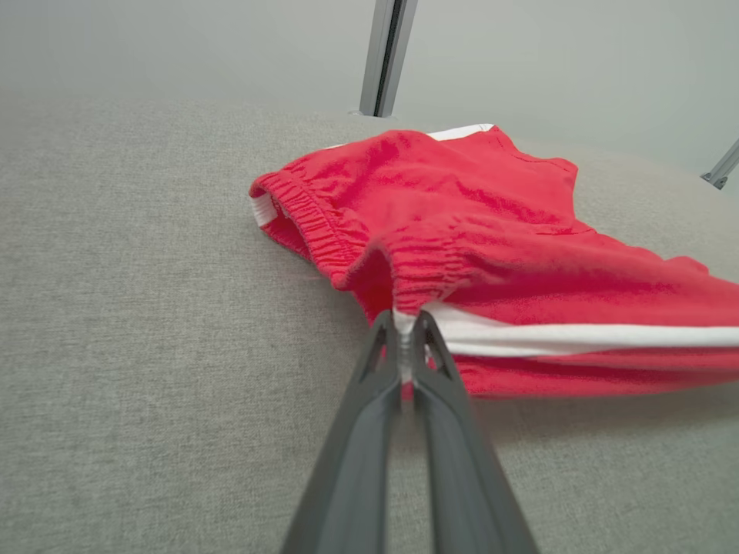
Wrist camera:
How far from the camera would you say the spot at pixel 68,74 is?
About 63.2 cm.
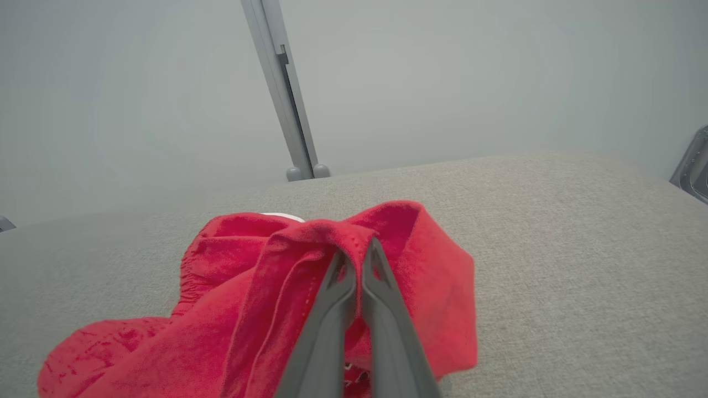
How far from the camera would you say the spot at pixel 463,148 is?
About 66.6 cm.
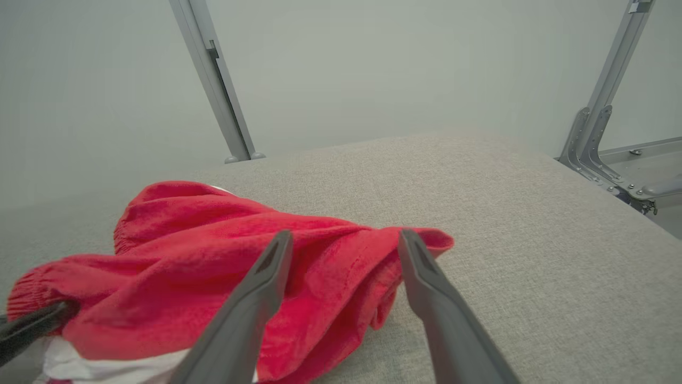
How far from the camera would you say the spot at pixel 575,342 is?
About 14.8 cm.
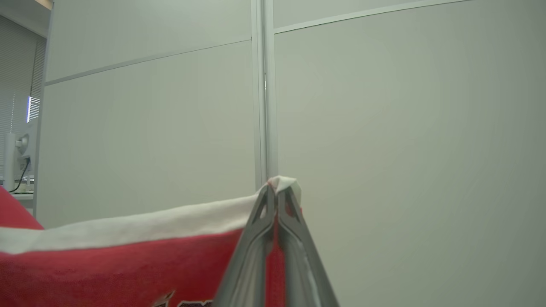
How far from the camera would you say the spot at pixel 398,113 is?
About 55.2 cm.
